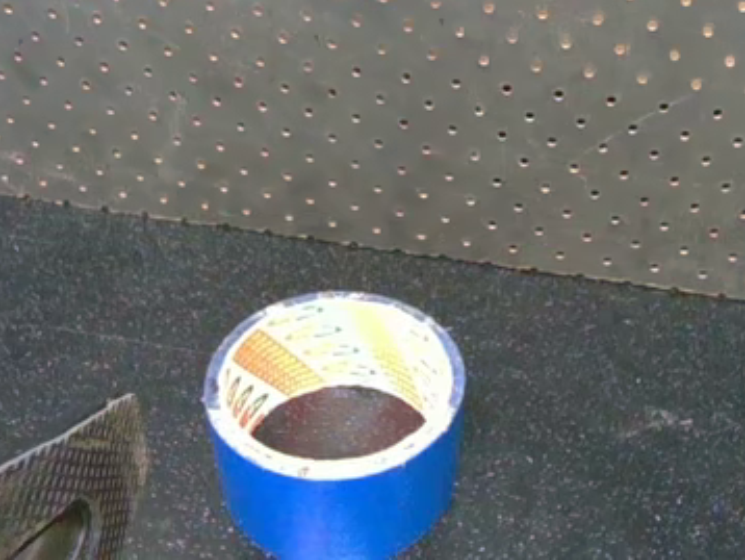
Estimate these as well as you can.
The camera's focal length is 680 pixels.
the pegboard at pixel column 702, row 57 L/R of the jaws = right
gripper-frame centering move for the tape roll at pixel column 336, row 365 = left by 6 cm; down by 13 cm
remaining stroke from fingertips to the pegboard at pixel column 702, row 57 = 24 cm
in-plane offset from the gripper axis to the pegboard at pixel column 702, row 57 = right by 11 cm; down by 2 cm
